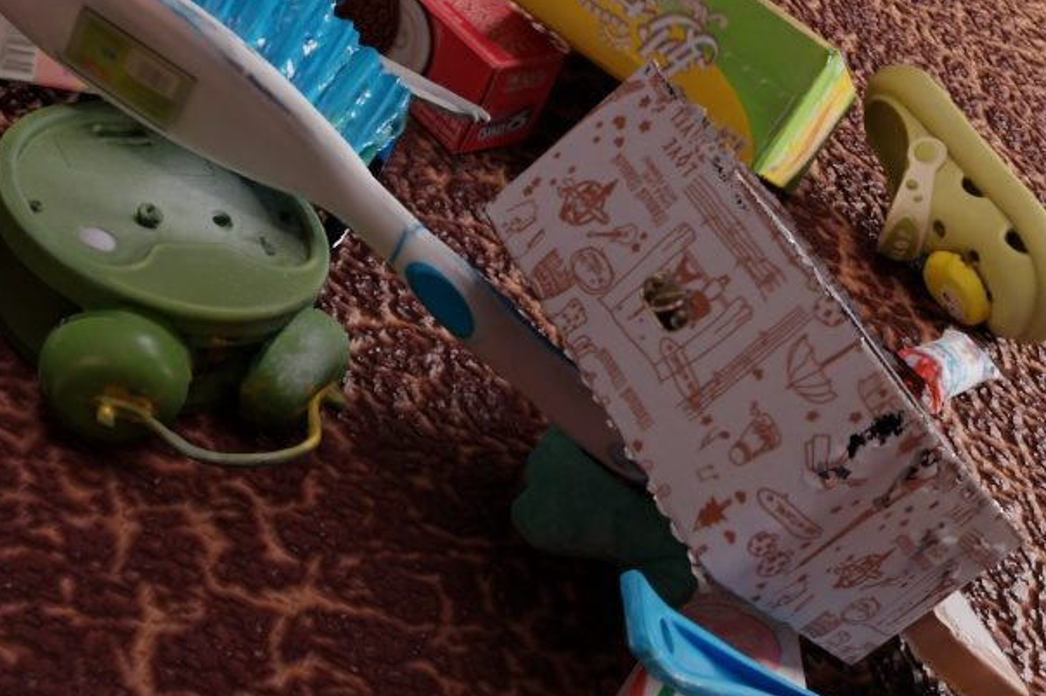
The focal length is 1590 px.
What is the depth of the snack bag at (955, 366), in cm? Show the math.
Edge pixels: (911, 393), (983, 348)
Physical size: about 4.5 cm
Apparent size = sqrt((983 - 911)^2 + (393 - 348)^2) = 85 px
Distance = focal length * physical size / apparent size = 1590 * 4.5 / 85 = 84.2 cm
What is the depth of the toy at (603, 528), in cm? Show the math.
Edge pixels: (524, 472), (692, 595)
Physical size: about 7.9 cm
Apparent size = sqrt((692 - 524)^2 + (595 - 472)^2) = 208 px
Distance = focal length * physical size / apparent size = 1590 * 7.9 / 208 = 60.4 cm
